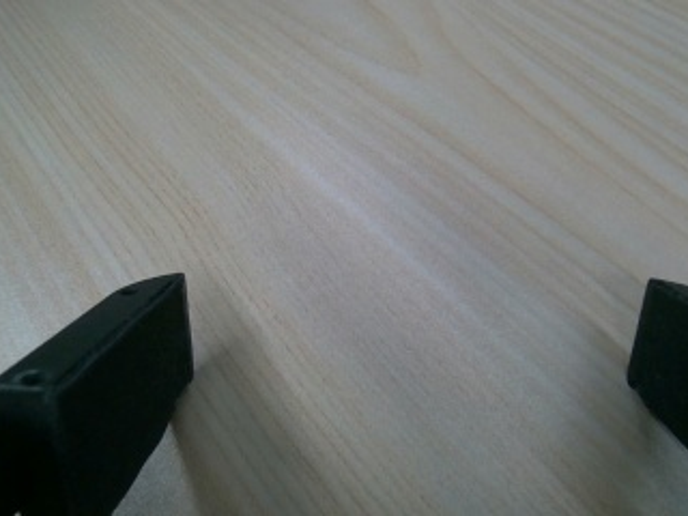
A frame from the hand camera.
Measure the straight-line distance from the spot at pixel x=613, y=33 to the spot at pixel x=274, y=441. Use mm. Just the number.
154

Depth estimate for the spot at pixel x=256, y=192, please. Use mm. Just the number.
120

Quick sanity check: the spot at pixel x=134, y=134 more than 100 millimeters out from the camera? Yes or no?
Yes

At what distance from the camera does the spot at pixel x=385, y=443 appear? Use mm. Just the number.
91

